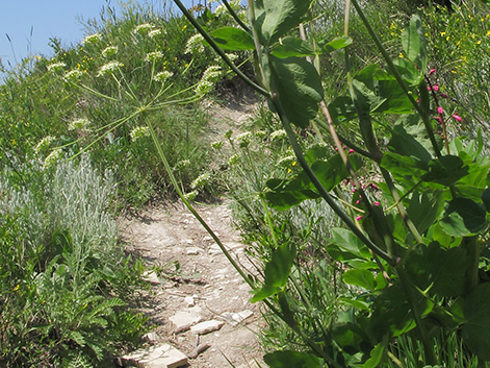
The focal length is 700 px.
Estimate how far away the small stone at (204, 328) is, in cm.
400.4
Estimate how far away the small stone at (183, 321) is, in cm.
410.9
